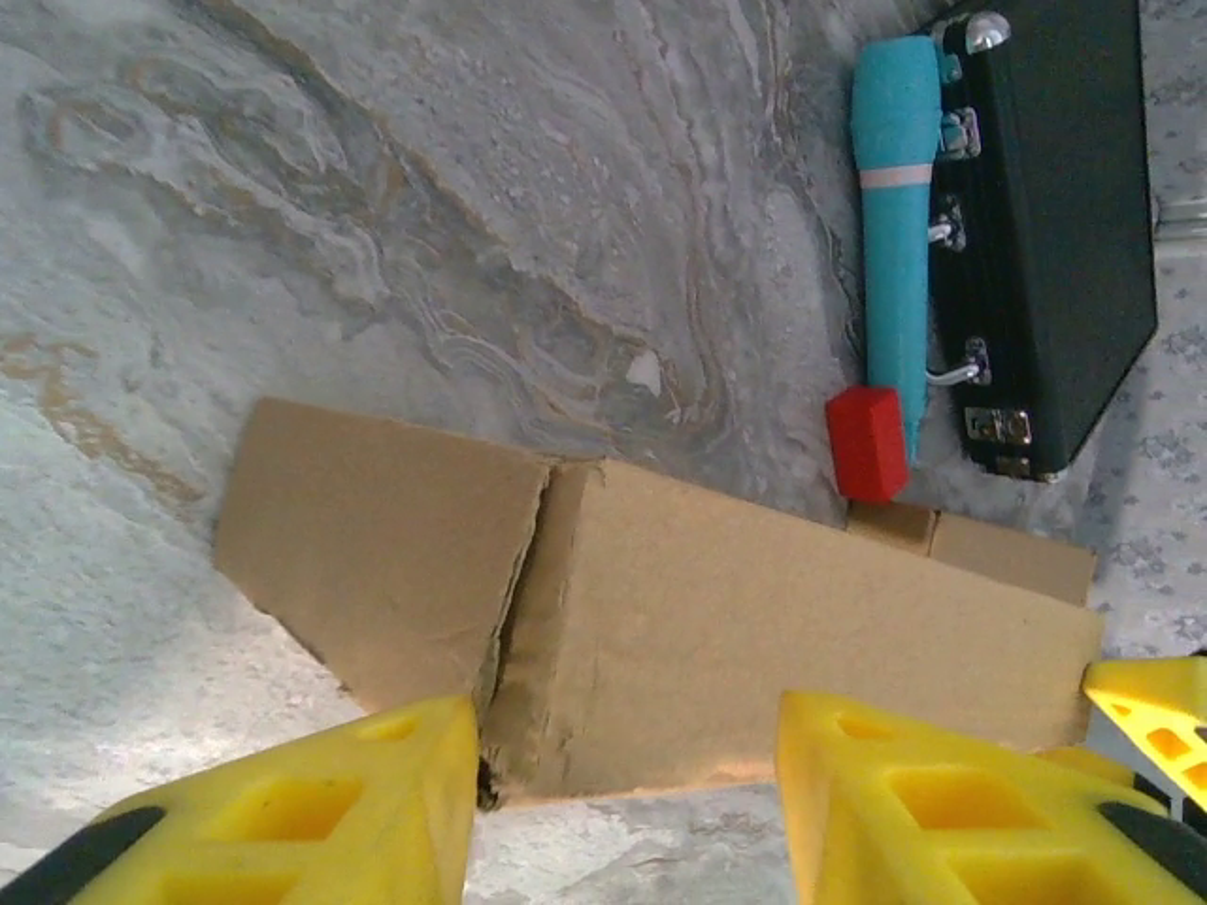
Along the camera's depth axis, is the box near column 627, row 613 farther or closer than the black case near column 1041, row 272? closer
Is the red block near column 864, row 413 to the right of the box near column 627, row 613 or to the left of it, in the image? right
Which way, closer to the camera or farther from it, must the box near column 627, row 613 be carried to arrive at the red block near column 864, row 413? farther
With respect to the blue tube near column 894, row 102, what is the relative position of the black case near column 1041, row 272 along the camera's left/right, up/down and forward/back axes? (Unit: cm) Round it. 11 cm to the right; 7 cm down; 6 cm forward
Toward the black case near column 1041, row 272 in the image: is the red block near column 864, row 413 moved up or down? up
